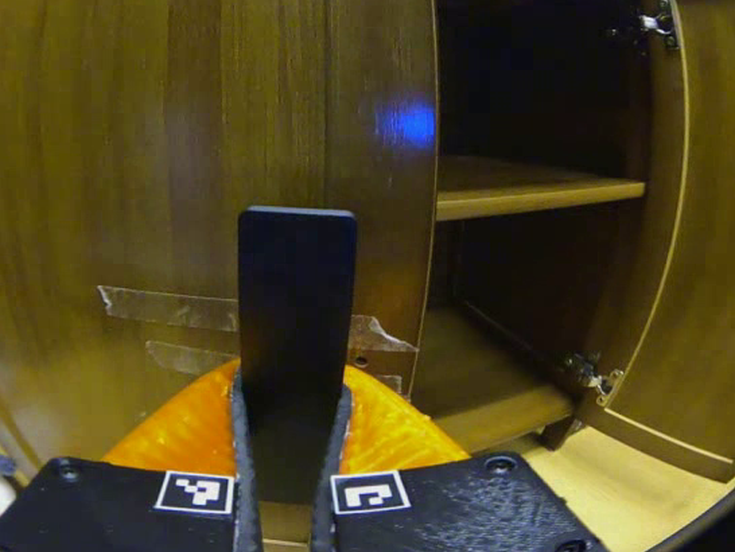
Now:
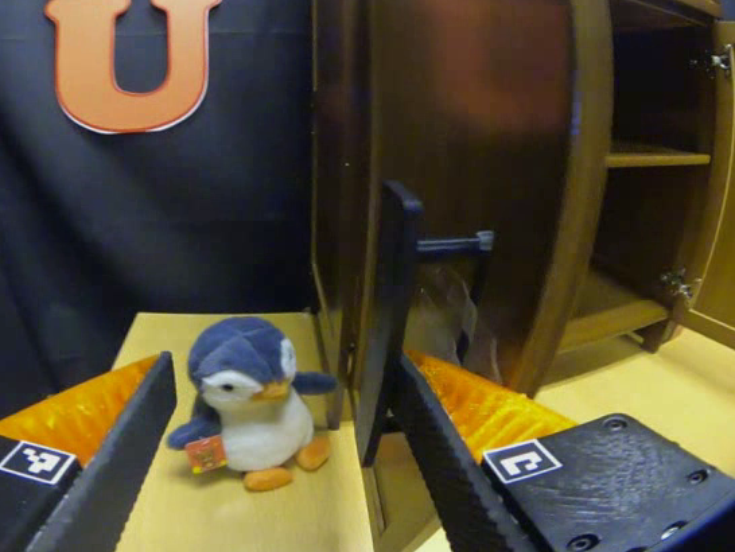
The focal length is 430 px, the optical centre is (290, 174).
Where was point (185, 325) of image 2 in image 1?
out of view
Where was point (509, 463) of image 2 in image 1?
on the gripper
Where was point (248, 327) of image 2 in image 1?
out of view
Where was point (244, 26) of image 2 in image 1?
hidden
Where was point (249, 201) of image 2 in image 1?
hidden
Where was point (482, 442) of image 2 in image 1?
on the gripper
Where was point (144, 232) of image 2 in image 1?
out of view
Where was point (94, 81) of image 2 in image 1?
out of view
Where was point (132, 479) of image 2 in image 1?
on the gripper
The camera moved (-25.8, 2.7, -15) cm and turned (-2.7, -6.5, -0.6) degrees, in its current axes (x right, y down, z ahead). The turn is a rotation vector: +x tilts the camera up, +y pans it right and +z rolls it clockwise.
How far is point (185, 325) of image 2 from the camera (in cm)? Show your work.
Match in image 1: out of view, so can't triangulate
Depth ≈ 67.3 cm
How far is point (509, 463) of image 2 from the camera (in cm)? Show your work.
Match in image 1: it moves with the camera, so can't triangulate
Depth ≈ 6.0 cm
